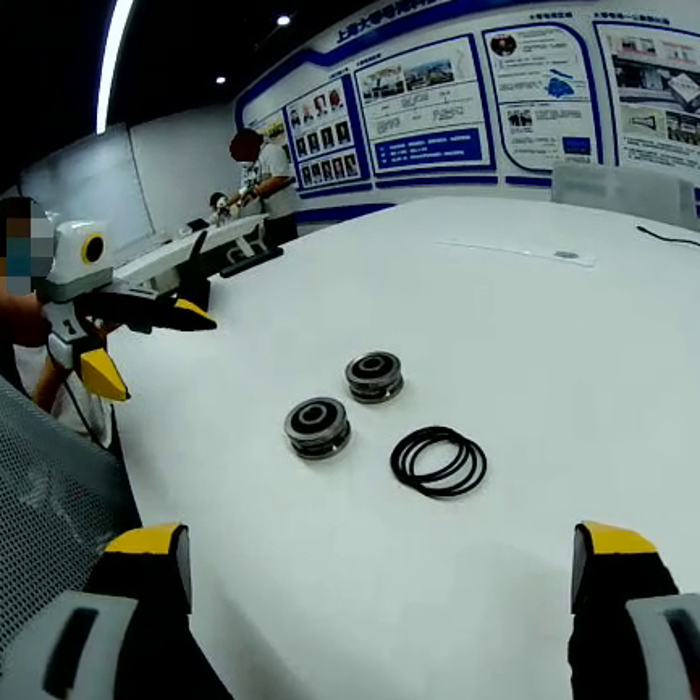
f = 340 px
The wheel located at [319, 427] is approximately 3.8 cm in width.
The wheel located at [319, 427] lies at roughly 20.7 cm from the camera.
